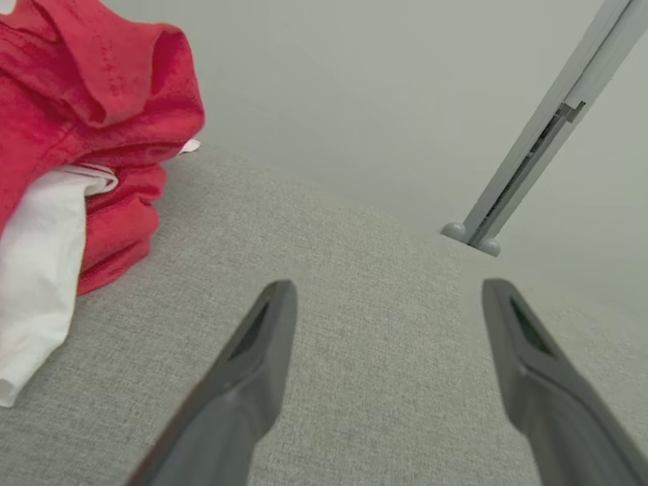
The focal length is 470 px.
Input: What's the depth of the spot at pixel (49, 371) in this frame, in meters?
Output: 0.202 m.
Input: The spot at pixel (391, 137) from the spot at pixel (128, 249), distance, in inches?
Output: 20.5 in.
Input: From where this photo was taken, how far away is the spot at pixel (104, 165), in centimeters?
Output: 24.6 cm.
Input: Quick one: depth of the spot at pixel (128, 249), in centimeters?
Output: 25.3 cm.
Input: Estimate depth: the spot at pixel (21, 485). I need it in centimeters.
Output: 17.0 cm.
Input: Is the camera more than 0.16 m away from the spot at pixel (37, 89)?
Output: Yep.
